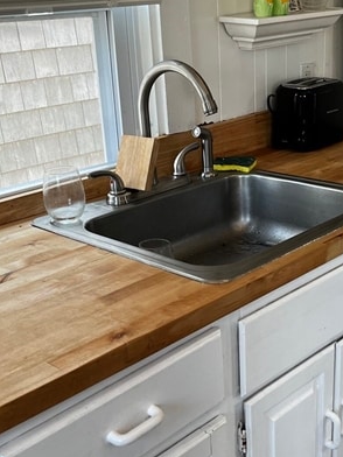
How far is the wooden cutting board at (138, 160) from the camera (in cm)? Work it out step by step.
Opposite edges: (136, 135), (136, 190)
Real size ≈ 13.0 cm
Size in the image = 190 - 135 = 55 px
Focal length ≈ 690 px
Distance from the camera = focal length × real size / size in the image = 690 × 13.0 / 55 = 163.1 cm
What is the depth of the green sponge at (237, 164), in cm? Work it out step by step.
Opposite edges: (213, 164), (256, 164)
Real size ≈ 11.4 cm
Size in the image = 256 - 213 = 43 px
Distance from the camera = focal length × real size / size in the image = 690 × 11.4 / 43 = 182.9 cm
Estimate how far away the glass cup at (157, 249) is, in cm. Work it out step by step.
Opposite edges: (139, 242), (172, 251)
Real size ≈ 7.9 cm
Size in the image = √((172 - 139)² + (251 - 242)²) = 34 px
Distance from the camera = focal length × real size / size in the image = 690 × 7.9 / 34 = 160.3 cm
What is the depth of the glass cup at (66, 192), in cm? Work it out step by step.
Opposite edges: (64, 168), (64, 223)
Real size ≈ 12.0 cm
Size in the image = 223 - 168 = 55 px
Distance from the camera = focal length × real size / size in the image = 690 × 12.0 / 55 = 150.5 cm
